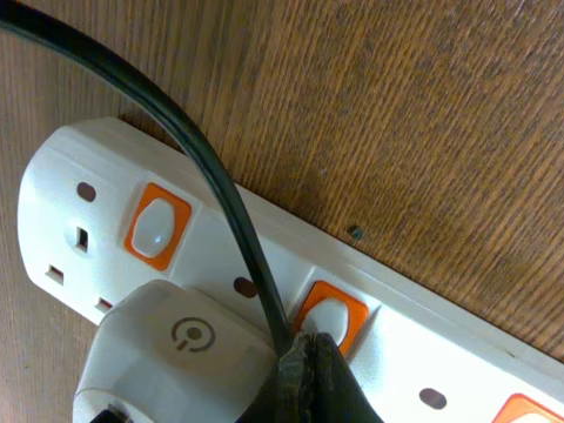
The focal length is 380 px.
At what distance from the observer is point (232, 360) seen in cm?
8.8

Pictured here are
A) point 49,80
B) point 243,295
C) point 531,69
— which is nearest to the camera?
point 531,69

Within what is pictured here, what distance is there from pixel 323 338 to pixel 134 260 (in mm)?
63

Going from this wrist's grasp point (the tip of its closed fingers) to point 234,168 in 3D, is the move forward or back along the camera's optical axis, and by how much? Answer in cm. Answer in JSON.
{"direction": "forward", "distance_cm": 2.8}

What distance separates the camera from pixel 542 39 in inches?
3.08

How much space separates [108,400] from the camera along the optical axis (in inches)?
3.34

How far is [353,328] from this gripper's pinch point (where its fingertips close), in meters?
0.012

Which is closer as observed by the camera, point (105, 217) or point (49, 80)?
point (105, 217)

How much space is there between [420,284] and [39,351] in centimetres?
23.9

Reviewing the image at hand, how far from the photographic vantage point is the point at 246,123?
0.117m

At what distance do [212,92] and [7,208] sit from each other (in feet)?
0.462

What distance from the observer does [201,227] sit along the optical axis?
106 millimetres

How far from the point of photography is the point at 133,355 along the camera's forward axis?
8.5 cm

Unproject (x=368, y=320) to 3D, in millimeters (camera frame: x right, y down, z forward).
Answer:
(22, 28, 96)

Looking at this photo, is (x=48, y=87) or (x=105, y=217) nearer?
(x=105, y=217)

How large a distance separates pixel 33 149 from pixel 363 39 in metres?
0.147

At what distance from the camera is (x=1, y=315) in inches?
9.65

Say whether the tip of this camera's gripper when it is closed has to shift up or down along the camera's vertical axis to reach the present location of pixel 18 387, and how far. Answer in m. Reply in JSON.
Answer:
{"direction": "down", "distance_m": 0.087}

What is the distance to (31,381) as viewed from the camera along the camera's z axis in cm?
26.6

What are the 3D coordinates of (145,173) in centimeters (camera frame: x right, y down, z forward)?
(-3.8, -1.1, 11.0)

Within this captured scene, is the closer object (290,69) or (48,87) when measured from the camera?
(290,69)

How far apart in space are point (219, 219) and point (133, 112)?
6.0 centimetres

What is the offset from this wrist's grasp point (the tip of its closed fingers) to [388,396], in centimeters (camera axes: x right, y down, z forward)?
(2.1, 1.5, 0.5)

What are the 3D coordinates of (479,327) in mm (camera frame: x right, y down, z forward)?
(53, 31, 98)

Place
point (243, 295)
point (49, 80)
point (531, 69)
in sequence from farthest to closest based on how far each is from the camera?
1. point (49, 80)
2. point (243, 295)
3. point (531, 69)

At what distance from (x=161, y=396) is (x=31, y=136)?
5.36 inches

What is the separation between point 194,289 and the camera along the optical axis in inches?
4.31
